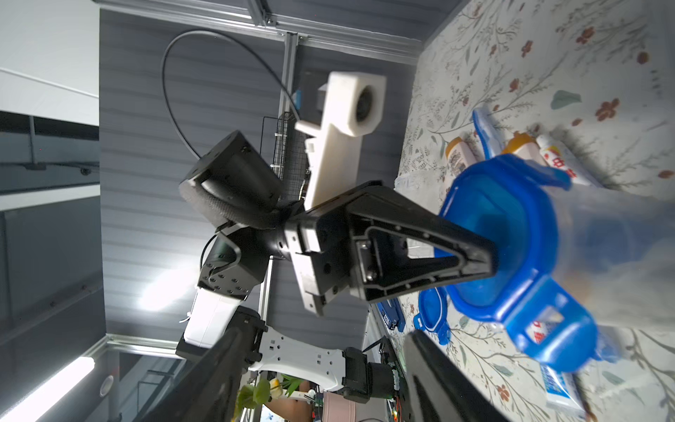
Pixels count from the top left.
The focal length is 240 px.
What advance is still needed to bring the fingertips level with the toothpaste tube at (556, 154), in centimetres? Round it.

It's 16 cm.

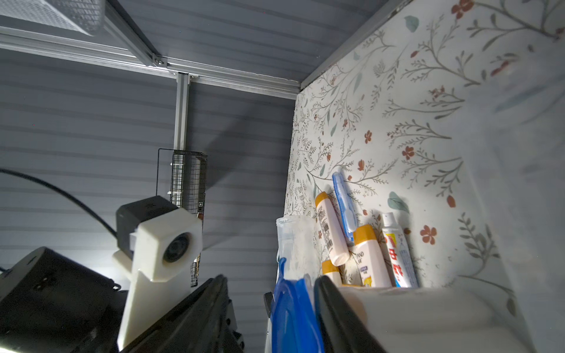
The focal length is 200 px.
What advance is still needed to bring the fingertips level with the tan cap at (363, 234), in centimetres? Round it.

It's 13 cm.

